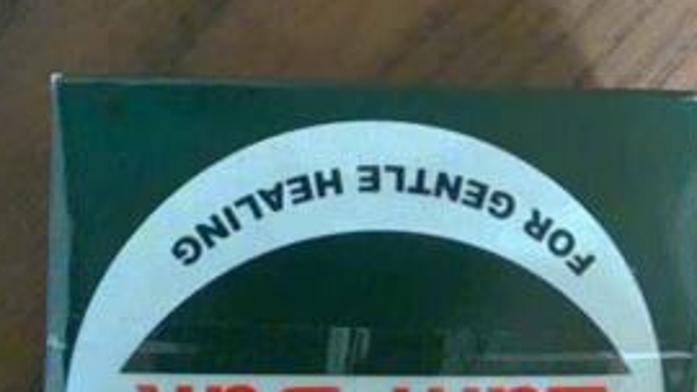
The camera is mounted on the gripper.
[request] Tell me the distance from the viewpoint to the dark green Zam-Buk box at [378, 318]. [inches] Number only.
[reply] 3.1
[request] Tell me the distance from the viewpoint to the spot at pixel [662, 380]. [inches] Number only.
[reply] 3.2
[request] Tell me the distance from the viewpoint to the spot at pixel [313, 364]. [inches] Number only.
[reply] 3.1
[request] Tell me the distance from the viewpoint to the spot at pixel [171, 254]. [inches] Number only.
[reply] 3.1
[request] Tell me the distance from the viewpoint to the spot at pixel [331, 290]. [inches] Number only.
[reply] 3.1
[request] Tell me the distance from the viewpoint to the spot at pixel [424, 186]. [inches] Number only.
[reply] 3.2
